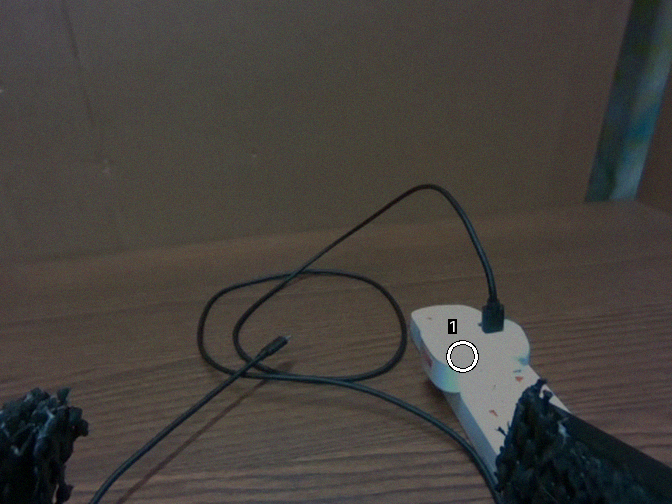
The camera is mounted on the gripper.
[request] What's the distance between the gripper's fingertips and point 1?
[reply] About 23.6 cm.
